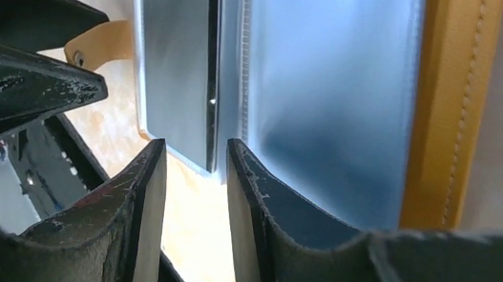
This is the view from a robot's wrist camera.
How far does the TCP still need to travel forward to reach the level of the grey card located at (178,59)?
~3.9 centimeters
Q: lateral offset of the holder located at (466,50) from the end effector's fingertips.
right: 6.5 centimeters
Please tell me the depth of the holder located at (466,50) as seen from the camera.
~9.6 centimeters
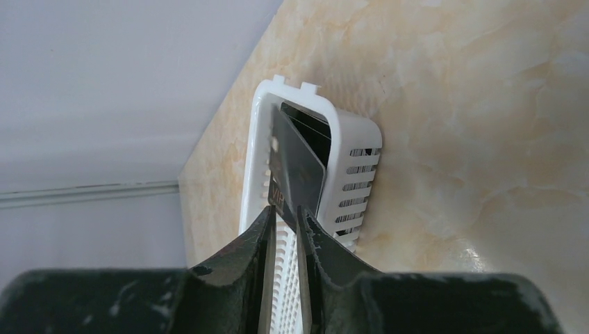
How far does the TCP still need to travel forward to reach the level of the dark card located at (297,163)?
~4.5 centimeters
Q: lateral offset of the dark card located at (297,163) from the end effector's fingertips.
right: 0.6 centimeters
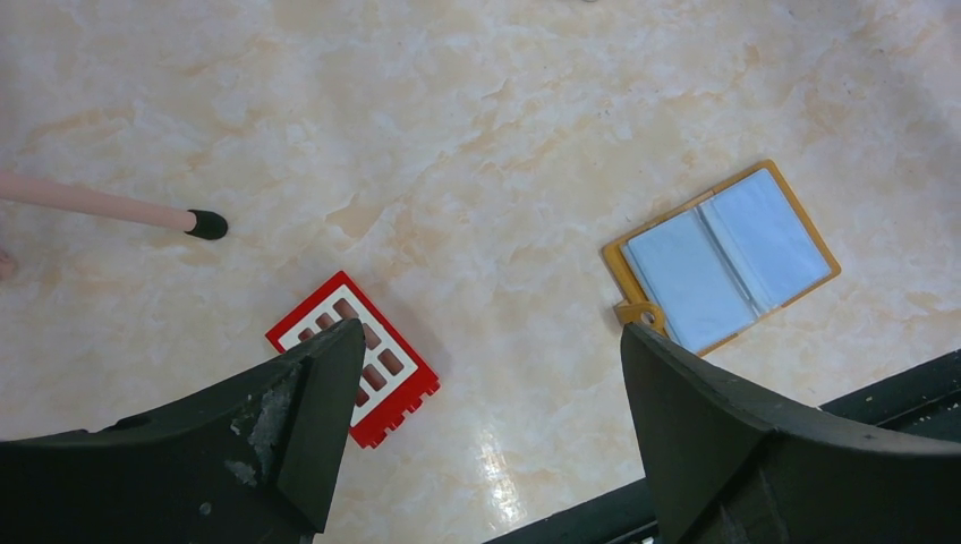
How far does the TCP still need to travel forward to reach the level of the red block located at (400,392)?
~6.0 centimeters
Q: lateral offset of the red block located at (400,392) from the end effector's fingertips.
left: 5.6 centimeters
